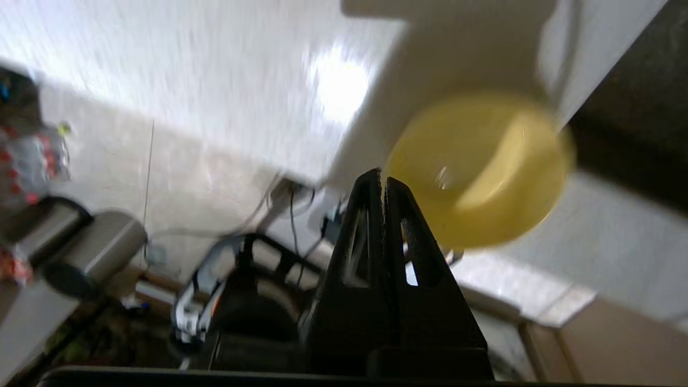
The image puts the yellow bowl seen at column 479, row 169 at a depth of 30.1 centimeters.
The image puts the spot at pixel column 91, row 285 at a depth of 128.6 centimeters.
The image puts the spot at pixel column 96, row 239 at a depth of 135.4 centimeters.
